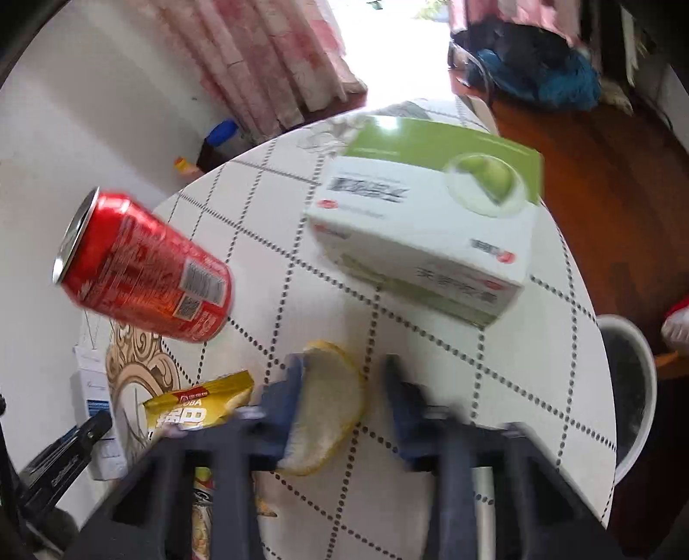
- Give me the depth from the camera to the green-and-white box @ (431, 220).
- Around 3.3 inches.
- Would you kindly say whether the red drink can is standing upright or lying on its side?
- The red drink can is standing upright.
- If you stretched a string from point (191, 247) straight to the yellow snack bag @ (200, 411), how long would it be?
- Around 3.6 inches.
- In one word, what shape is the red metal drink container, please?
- Cylindrical
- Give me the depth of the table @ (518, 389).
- Around 4.0 inches.
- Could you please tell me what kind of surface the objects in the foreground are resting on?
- A white tabletop with dotted lines
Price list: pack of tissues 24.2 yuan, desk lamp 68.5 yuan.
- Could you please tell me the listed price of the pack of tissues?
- The pack of tissues is listed at 24.2 yuan.
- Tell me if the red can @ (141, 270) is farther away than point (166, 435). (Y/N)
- Y.
